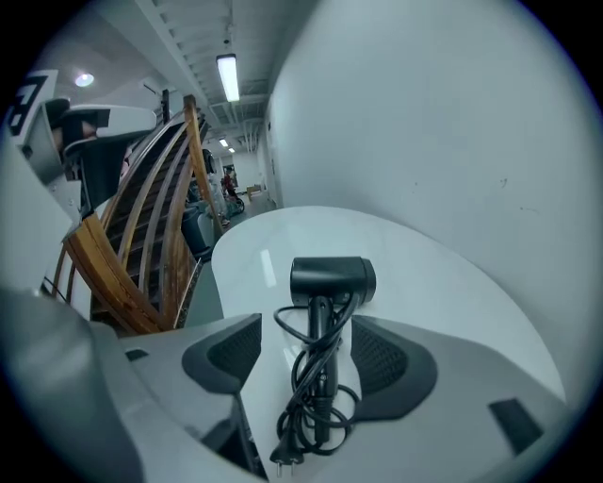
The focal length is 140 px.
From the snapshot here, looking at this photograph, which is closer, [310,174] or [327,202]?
[327,202]

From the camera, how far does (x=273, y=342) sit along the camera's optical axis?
16.7cm

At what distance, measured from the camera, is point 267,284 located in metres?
0.27

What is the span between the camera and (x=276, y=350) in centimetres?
15.7

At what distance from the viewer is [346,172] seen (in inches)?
26.78

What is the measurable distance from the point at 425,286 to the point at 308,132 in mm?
1227

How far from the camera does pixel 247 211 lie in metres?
4.05

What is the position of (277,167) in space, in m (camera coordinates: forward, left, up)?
(2.605, 0.505, 1.543)

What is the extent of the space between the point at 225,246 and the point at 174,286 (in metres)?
1.17

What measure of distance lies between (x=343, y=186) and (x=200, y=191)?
241.9 centimetres

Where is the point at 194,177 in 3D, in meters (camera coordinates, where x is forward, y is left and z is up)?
(2.163, 2.049, 1.271)

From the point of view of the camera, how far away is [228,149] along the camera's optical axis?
13.835 ft

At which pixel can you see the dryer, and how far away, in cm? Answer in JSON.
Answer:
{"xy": [328, 282], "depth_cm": 17.8}

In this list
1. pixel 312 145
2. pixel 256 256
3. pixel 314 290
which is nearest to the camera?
pixel 314 290

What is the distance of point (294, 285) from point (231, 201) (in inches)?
169.62

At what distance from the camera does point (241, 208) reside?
160.22 inches

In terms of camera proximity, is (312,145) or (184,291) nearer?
(312,145)

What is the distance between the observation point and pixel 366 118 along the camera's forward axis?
44.0 centimetres

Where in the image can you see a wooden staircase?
(141, 236)
